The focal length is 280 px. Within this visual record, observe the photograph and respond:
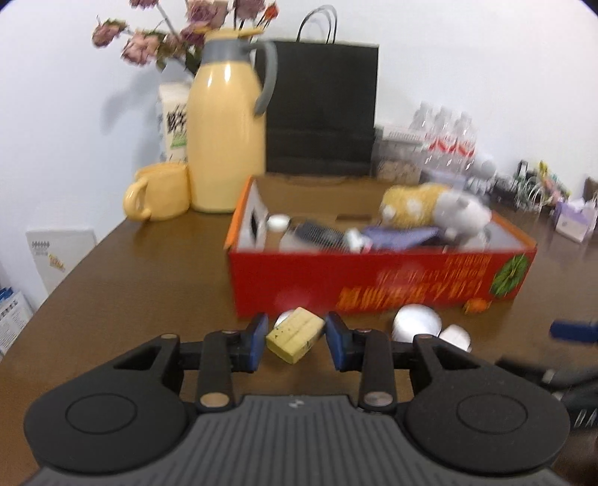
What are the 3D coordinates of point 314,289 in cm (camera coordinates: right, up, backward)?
(1.4, -3.2, -22.0)

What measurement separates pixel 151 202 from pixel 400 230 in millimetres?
376

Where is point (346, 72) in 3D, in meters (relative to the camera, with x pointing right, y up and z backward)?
(0.098, 0.357, -0.475)

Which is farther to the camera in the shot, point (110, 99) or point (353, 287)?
point (110, 99)

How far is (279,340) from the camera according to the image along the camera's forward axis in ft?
0.44

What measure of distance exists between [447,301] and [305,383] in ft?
0.54

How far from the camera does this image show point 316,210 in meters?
0.43

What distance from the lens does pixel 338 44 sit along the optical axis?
1.477ft

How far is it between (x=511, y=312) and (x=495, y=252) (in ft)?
0.29

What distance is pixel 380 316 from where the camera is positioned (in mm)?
240

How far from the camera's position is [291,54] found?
465mm

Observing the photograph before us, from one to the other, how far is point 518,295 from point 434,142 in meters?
0.47

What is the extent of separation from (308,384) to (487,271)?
20.3 cm

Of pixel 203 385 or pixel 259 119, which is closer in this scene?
pixel 203 385

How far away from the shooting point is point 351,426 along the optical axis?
50 millimetres

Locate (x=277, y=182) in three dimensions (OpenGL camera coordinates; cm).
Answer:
(-2.9, 9.9, -40.2)

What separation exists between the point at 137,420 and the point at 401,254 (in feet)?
0.67

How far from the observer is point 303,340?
134mm

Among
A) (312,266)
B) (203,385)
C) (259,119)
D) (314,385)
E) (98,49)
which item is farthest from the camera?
(98,49)

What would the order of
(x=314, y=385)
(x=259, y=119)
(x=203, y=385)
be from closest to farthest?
(x=203, y=385) → (x=314, y=385) → (x=259, y=119)

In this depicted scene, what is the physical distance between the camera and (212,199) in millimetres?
440

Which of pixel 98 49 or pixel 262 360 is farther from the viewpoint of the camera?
pixel 98 49

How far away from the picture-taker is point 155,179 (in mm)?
393
